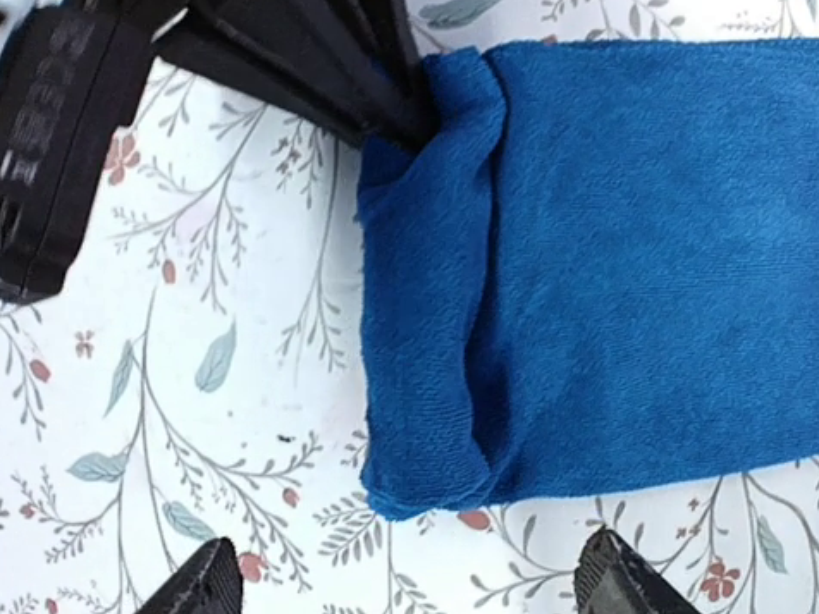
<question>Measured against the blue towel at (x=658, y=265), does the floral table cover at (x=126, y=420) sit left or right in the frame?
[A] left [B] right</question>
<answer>A</answer>
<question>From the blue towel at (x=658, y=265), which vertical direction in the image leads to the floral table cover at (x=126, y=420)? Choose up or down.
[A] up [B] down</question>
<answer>B</answer>
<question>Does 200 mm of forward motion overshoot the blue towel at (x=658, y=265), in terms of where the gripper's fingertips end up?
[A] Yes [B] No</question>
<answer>A</answer>
